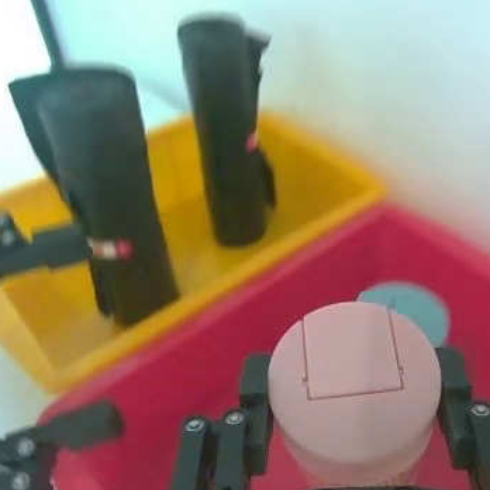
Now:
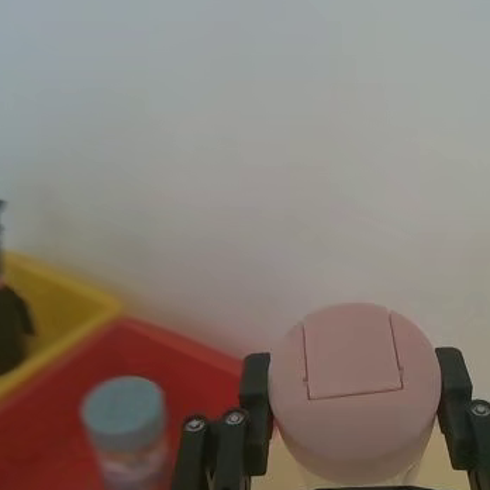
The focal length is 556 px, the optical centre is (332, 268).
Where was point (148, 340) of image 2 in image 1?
[417, 240]
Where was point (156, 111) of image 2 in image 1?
out of view
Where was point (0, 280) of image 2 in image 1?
[253, 139]
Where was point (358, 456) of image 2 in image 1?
moved
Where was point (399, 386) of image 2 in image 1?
moved
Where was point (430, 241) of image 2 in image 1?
out of view
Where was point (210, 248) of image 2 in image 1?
out of view
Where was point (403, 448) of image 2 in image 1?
moved
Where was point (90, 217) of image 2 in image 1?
[361, 74]
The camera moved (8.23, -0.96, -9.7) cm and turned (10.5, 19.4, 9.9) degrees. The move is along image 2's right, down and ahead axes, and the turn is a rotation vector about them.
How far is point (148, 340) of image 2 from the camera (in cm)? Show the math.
Match in image 1: (417, 240)
Lens distortion: small
Corrected for the turn = (417, 240) rotated by (-10.5, -19.4, -9.9) degrees = (230, 345)
Disparity in x = 230 - 148 = 82 px
Pixels from centre = 230 - 332 = -102 px
Depth = (focal length · move right - pixels from centre · move ahead) / disparity = (556 · 8.23 - (-102) · (-9.7)) / 82 = (4575.88 - 989.4) / 82 = 3586.48 / 82 = 43.7 cm
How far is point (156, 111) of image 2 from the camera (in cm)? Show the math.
Match in image 1: out of view, so can't triangulate
Depth ≈ 39.1 cm
